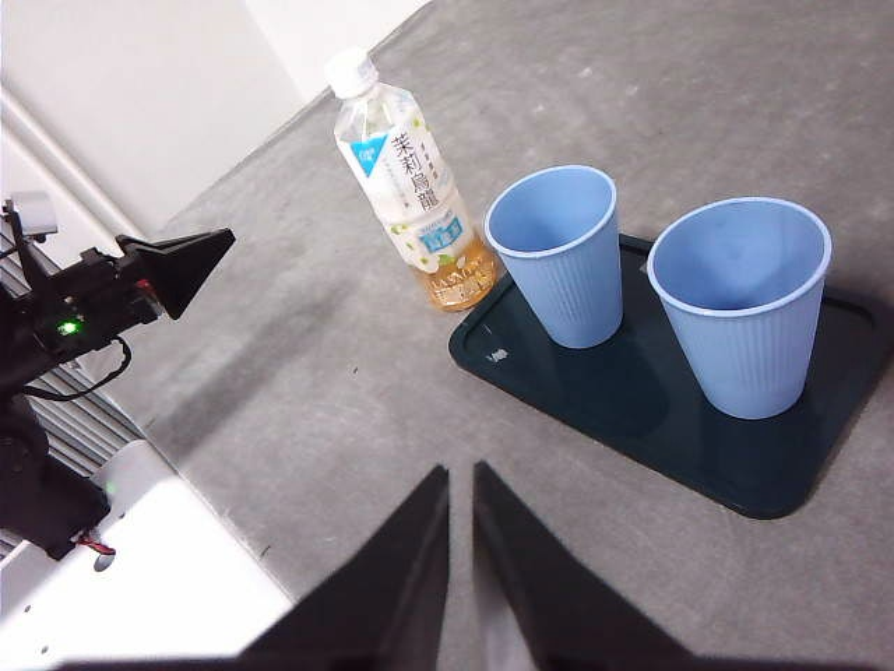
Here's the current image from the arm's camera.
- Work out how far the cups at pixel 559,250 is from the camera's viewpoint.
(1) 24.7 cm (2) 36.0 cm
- (2)
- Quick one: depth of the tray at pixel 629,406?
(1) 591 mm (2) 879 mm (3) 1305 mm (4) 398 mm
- (4)
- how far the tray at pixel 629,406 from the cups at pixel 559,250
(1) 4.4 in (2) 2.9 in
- (1)
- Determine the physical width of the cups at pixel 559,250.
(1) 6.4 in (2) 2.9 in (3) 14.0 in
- (2)
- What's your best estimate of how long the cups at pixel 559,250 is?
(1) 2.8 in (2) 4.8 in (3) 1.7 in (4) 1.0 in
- (2)
